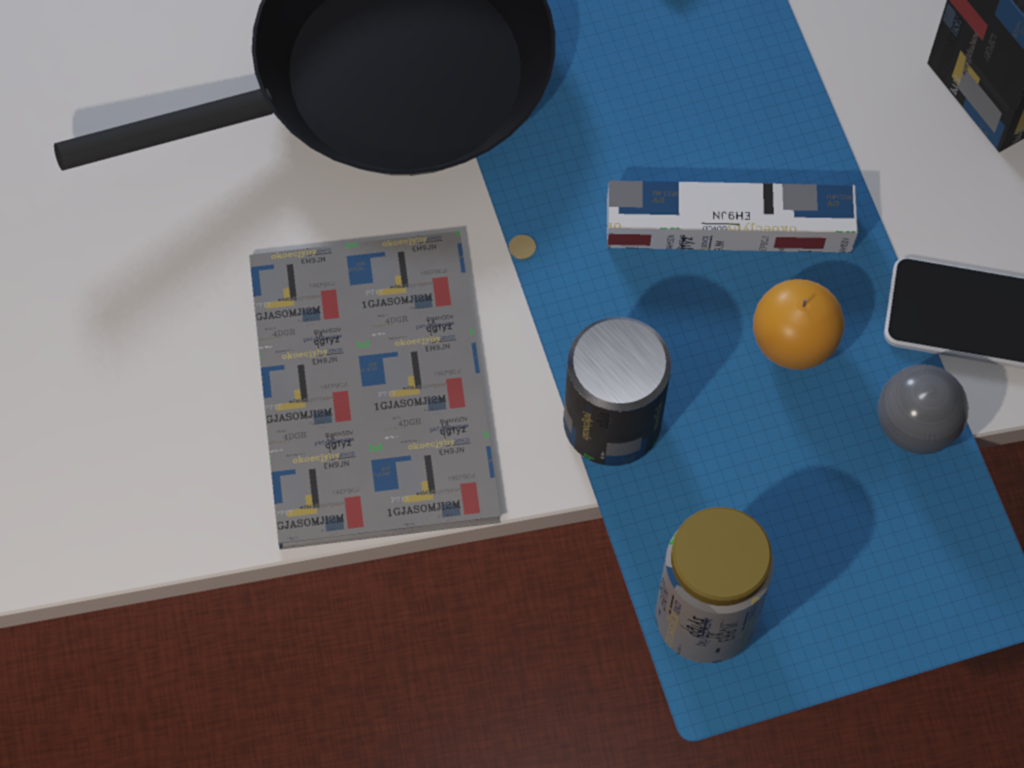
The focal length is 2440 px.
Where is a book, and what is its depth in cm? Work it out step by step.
Position in the image: (372, 390)
Endpoints: (264, 402), (480, 376)
Apparent size = sqrt((480 - 264)**2 + (402 - 376)**2) = 218 px
Real size ~ 16.3 cm
Distance from the camera = focal length * real size / apparent size = 2440 * 16.3 / 218 = 182.4 cm
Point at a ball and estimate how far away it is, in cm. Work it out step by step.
Position in the image: (923, 409)
Endpoints: (891, 377), (954, 441)
Apparent size = sqrt((954 - 891)**2 + (441 - 377)**2) = 90 px
Real size ~ 6.6 cm
Distance from the camera = focal length * real size / apparent size = 2440 * 6.6 / 90 = 178.9 cm
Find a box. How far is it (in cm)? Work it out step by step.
Position in the image: (731, 216)
Endpoints: (607, 214), (856, 218)
Apparent size = sqrt((856 - 607)**2 + (218 - 214)**2) = 249 px
Real size ~ 19.1 cm
Distance from the camera = focal length * real size / apparent size = 2440 * 19.1 / 249 = 187.2 cm
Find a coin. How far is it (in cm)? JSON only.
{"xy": [522, 247], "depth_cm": 189.7}
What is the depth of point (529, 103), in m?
1.91
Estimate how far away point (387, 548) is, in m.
1.80
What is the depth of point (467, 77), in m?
1.96
